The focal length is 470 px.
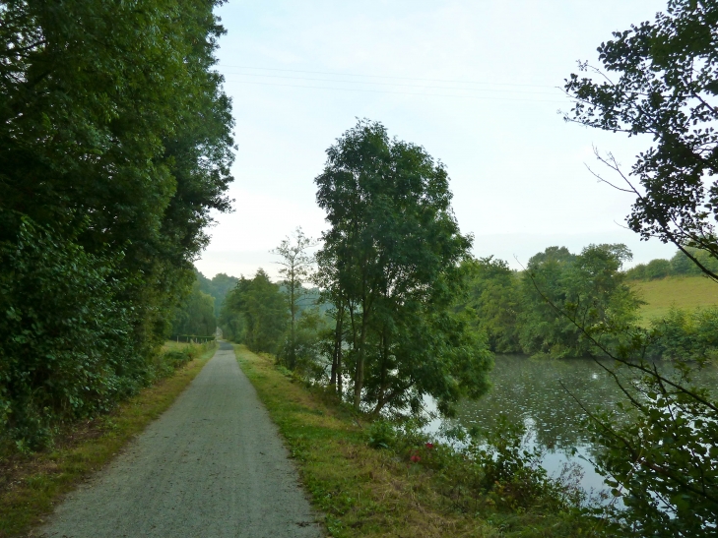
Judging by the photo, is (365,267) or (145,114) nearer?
(145,114)

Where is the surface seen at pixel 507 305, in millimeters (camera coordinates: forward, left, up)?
(55390, -17652, -4325)

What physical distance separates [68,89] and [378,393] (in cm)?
1375

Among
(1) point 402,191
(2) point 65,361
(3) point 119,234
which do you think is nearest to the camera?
(2) point 65,361

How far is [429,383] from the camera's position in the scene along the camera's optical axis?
51.3 feet

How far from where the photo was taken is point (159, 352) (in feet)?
63.2

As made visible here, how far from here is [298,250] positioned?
28.9m

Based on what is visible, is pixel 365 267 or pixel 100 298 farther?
pixel 365 267

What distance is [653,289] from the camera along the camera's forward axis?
2276 cm

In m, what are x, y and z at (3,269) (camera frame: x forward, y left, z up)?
(6.17, 4.70, -0.01)

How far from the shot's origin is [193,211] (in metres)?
15.8

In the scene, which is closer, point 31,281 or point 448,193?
point 31,281

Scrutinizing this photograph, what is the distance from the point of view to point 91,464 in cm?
670

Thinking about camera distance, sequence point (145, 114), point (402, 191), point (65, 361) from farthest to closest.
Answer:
point (402, 191) → point (145, 114) → point (65, 361)

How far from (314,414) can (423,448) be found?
13.3ft

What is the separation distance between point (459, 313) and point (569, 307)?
624 inches

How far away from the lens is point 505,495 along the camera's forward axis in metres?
6.98

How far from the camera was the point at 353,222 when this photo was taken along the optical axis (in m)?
15.6

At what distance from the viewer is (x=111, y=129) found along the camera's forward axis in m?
10.2

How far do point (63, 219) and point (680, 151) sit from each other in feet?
28.5

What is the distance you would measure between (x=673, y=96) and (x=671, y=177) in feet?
2.04

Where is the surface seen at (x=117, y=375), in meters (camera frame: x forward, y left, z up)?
(11.79, 6.10, -2.69)

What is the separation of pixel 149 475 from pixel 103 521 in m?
1.71
